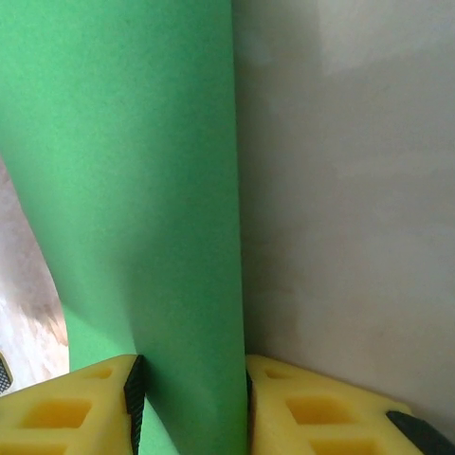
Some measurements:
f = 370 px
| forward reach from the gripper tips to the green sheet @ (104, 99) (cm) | 2.2 |
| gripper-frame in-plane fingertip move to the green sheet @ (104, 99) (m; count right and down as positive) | -0.020, -0.063 |
